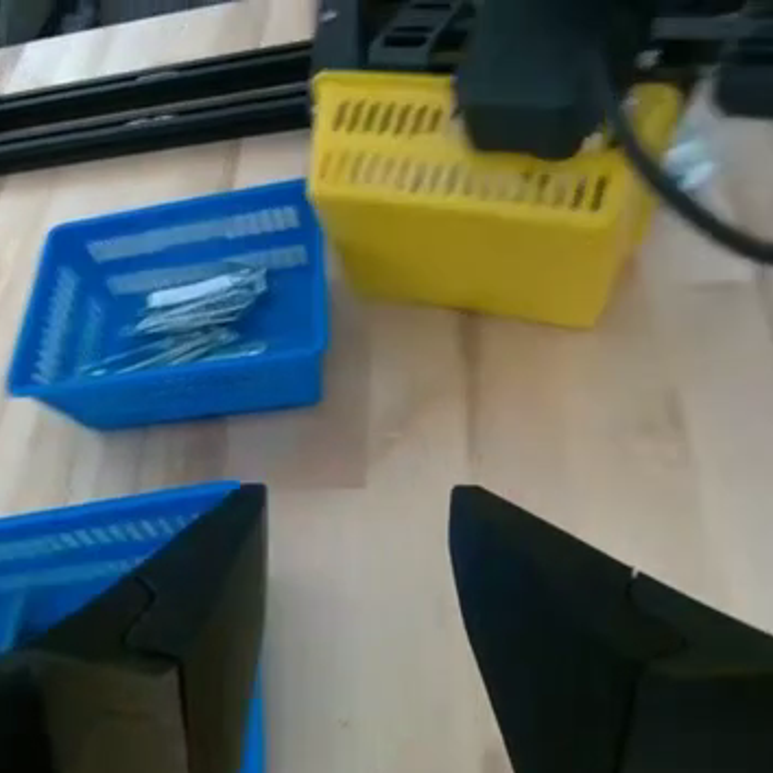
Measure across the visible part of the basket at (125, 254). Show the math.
Actual size ≈ 11.5 cm
Opposite edges: (152, 209), (179, 419)
Size in the image = sqrt((179 - 152)^2 + (419 - 209)^2) = 212 px
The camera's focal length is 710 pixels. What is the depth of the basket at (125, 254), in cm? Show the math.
Depth = focal length * actual size / size in the image = 710 * 11.5 / 212 = 38.5 cm
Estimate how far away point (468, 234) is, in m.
0.301
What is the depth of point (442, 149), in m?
0.289
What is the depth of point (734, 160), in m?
0.378
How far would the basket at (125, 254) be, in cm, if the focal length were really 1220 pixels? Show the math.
Depth = focal length * actual size / size in the image = 1220 * 11.5 / 212 = 66.2 cm
